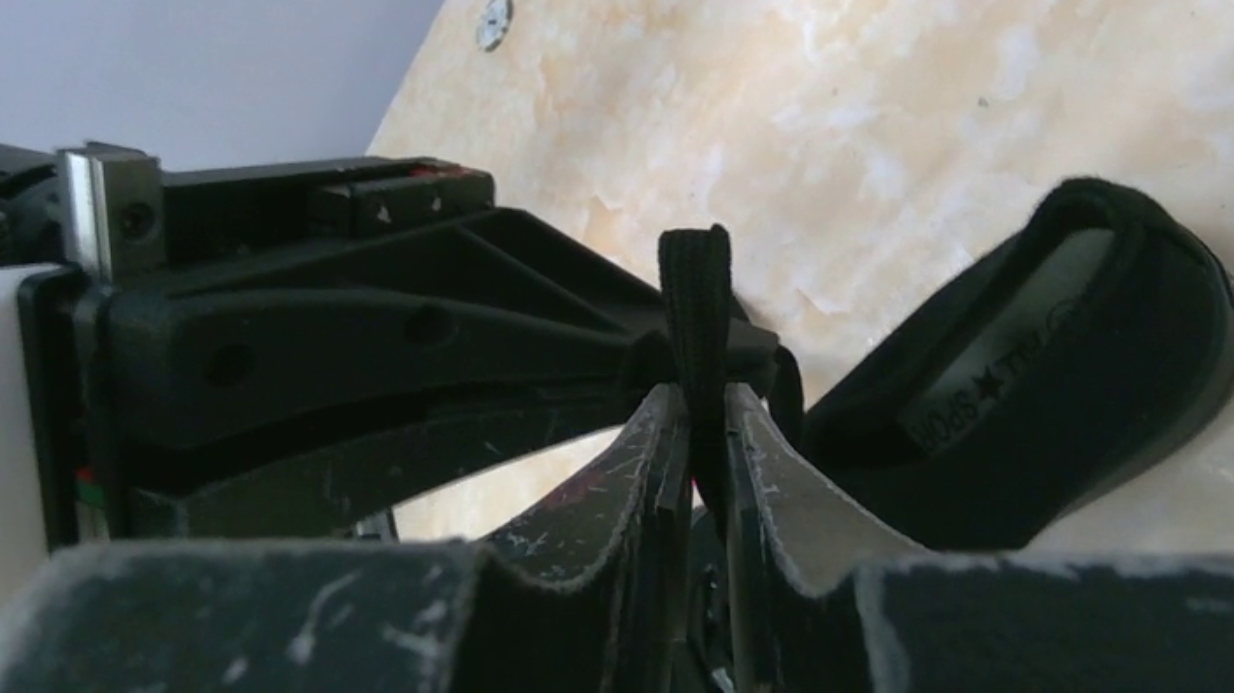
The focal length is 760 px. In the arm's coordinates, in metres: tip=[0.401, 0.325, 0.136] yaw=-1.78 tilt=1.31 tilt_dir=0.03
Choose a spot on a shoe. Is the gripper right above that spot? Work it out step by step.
Shoe: pixel (1061, 364)
Where the gripper would land: (886, 441)
Gap right in the image ≈ 0.051 m
Gap up in the image ≈ 0.008 m
Image right, in the arm's axes = (cos(yaw), sin(yaw)) = (cos(-1.78), sin(-1.78)) = (-0.208, -0.978)
Image up, in the arm's axes = (-sin(yaw), cos(yaw)) = (0.978, -0.208)
Move = gap right × image right + gap up × image up = 0.051 × (-0.208, -0.978) + 0.008 × (0.978, -0.208) = (-0.003, -0.052) m
Goal = tip + move = (0.401, 0.325) + (-0.003, -0.052) = (0.398, 0.273) m
Length of the move = √((-0.003)² + (-0.052)²) = 0.052 m
Lined up (within 0.02 m)? 0.052 ≥ 0.02, so no
